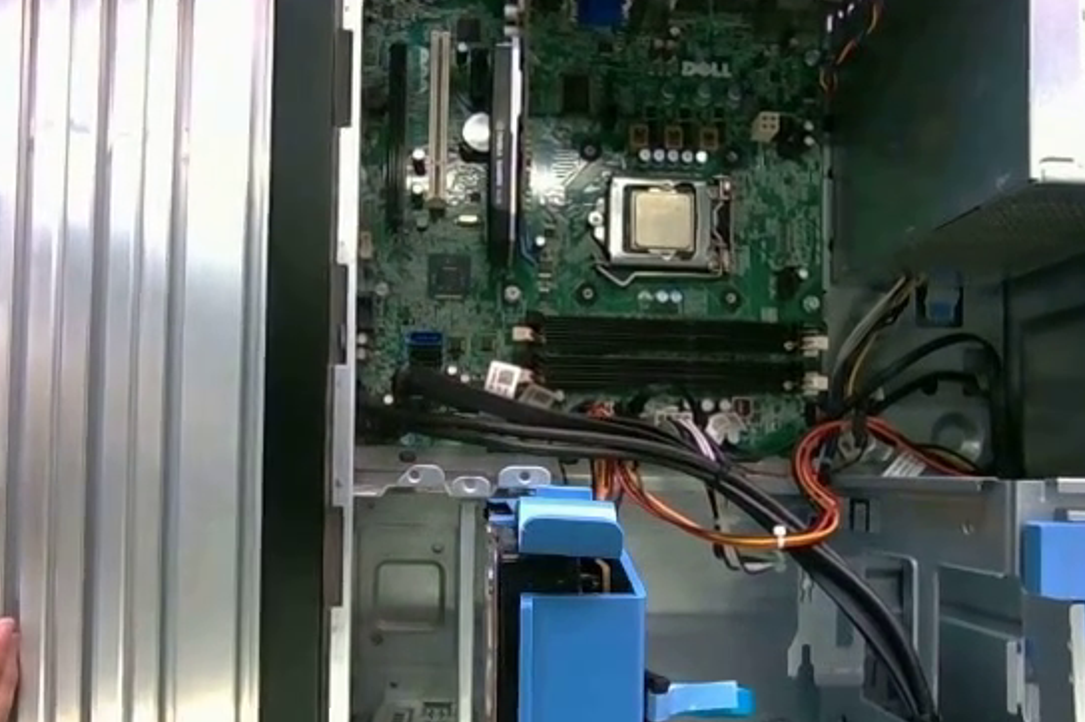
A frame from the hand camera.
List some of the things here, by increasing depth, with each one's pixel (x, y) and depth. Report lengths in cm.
- black RAM slot: [555, 336]; 39.8 cm
- black RAM slot: [585, 373]; 39.9 cm
- black RAM slot: [397, 54]; 39.9 cm
- silver computer processor: [655, 224]; 40.6 cm
- black cable bundle: [870, 397]; 41.6 cm

